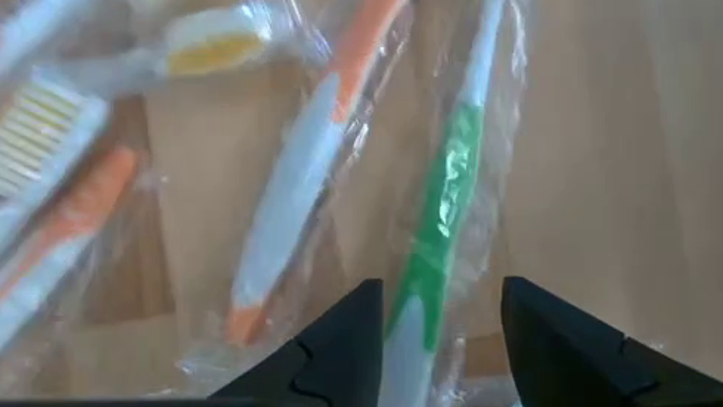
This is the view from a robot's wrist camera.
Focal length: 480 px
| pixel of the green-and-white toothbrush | (443,213) |
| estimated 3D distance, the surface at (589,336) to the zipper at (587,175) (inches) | Not in frame |
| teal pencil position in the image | Can't see any teal pencil |
